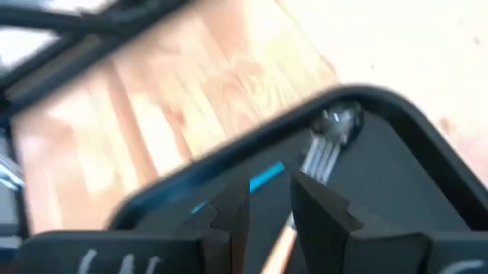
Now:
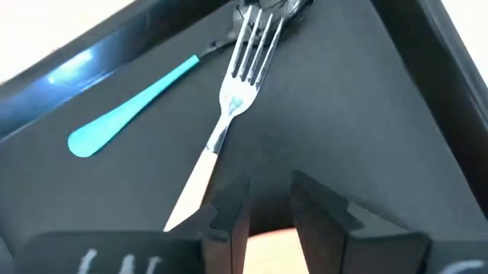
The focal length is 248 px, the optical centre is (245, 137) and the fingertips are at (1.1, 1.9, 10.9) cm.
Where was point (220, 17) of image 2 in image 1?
[298, 141]
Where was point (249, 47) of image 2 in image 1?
[317, 160]
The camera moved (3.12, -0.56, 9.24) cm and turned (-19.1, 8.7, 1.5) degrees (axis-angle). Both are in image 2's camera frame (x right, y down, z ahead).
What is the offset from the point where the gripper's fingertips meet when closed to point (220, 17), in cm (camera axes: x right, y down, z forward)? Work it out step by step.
In image 1: (298, 141)
Lens distortion: small
Without the rotation = (298, 141) rotated by (19.1, -8.7, -1.5) degrees = (260, 55)
Disparity in x = 260 - 220 = 40 px
Pixels from centre = 260 - 245 = 15 px
Depth = (focal length * move right - pixels from centre * move ahead) / disparity = (248 * 3.12 - 15 * 9.24) / 40 = (773.76 - 138.6) / 40 = 635.16 / 40 = 15.9 cm
Right of the camera = (x - centre x) * depth / focal length = (220 - 245) * 15.9 / 248 = -1.6 cm
Down from the camera = (y - centre y) * depth / focal length = (17 - 137) * 15.9 / 248 = -7.7 cm
From the fingertips = (right, down, depth) - fingertips = (-1.6, -7.7, 15.9) - (1.1, 1.9, 10.9) = (-2.7, -9.6, 5.0) cm
Between the fingers? no
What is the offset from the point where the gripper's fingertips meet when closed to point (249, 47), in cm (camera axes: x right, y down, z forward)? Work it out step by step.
In image 1: (317, 160)
Lens distortion: small
Without the rotation = (317, 160) rotated by (19.1, -8.7, -1.5) degrees = (278, 75)
Disparity in x = 278 - 249 = 29 px
Pixels from centre = 278 - 245 = 33 px
Depth = (focal length * move right - pixels from centre * move ahead) / disparity = (248 * 3.12 - 33 * 9.24) / 29 = (773.76 - 304.92) / 29 = 468.84 / 29 = 16.2 cm
Right of the camera = (x - centre x) * depth / focal length = (249 - 245) * 16.2 / 248 = 0.3 cm
Down from the camera = (y - centre y) * depth / focal length = (47 - 137) * 16.2 / 248 = -5.9 cm
From the fingertips = (right, down, depth) - fingertips = (0.3, -5.9, 16.2) - (1.1, 1.9, 10.9) = (-0.8, -7.8, 5.3) cm
Between the fingers? no
